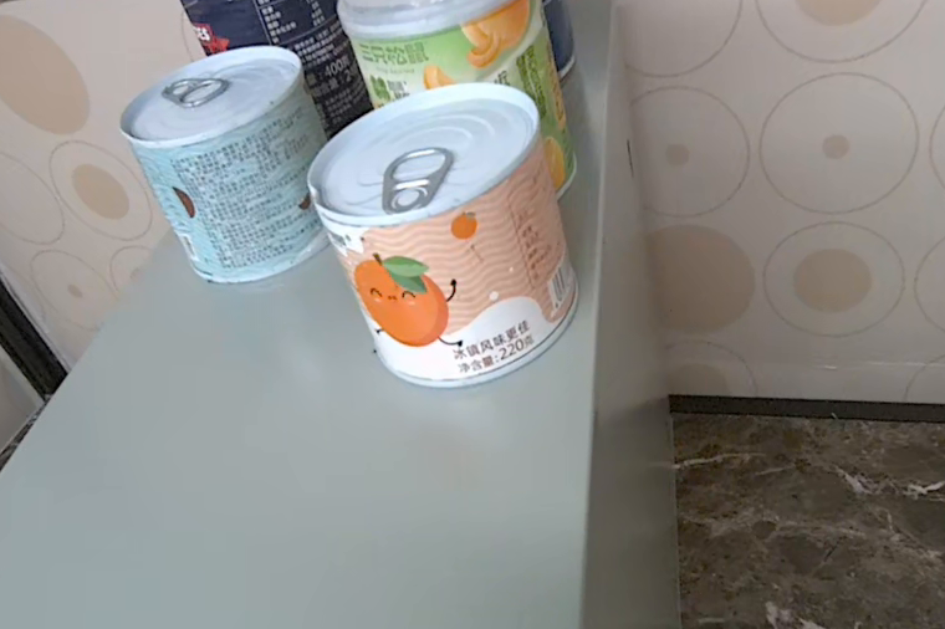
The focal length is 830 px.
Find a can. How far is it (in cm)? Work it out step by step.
Position in the image: (428, 183)
Endpoints: (408, 97), (488, 376)
Size in the image = sqrt((488 - 408)^2 + (376 - 97)^2) = 290 px
Real size: about 9.1 cm
Depth = focal length * real size / size in the image = 830 * 9.1 / 290 = 26.0 cm
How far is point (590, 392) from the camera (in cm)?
25.4
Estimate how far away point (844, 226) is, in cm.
62.2
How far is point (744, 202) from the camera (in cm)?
63.1
